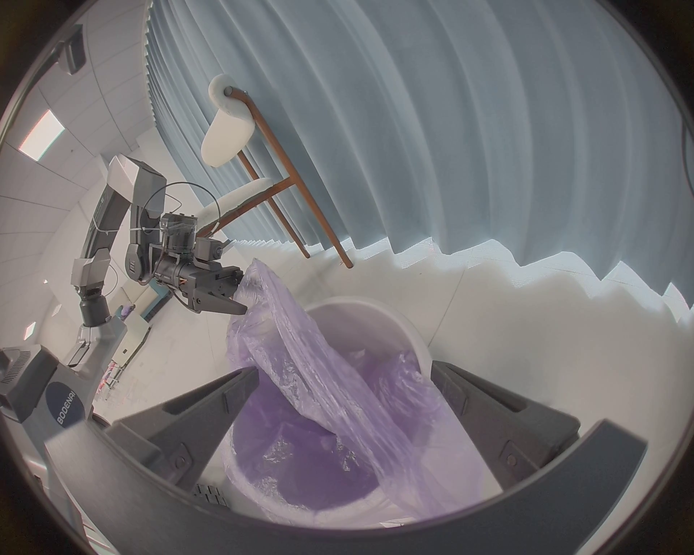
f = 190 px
**Taking depth into account, what's the distance between point (341, 192) and point (302, 214)?**
30.2 cm

**Please tell me the depth of point (219, 318) as seen from the camera.**
92.9 cm

**distance camera point (195, 255)**
24.1 cm

**Depth estimate for point (319, 214), please.**
59.8 cm

**i need the depth for point (302, 214)**
85.2 cm

**Estimate the depth separation of point (258, 165) relative to point (341, 192).**
10.5 cm

